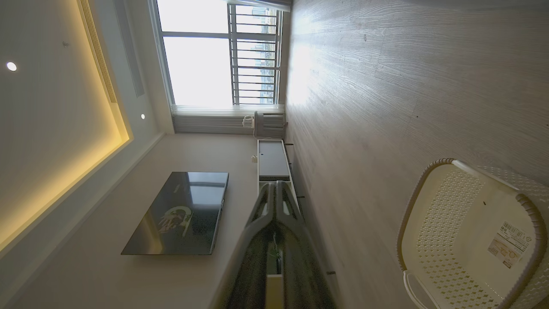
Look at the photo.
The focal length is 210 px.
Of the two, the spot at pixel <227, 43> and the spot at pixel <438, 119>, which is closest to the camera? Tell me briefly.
That's the spot at pixel <438, 119>.
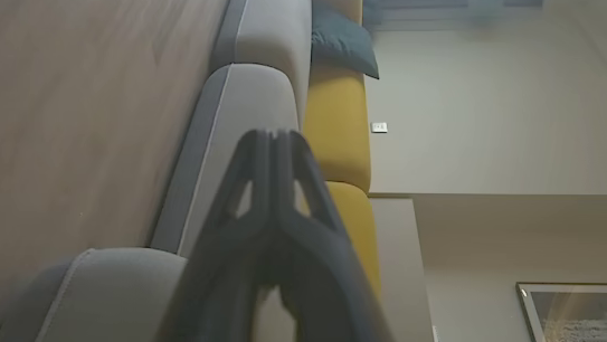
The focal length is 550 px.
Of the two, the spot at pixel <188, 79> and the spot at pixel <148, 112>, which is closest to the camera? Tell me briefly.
That's the spot at pixel <148, 112>.
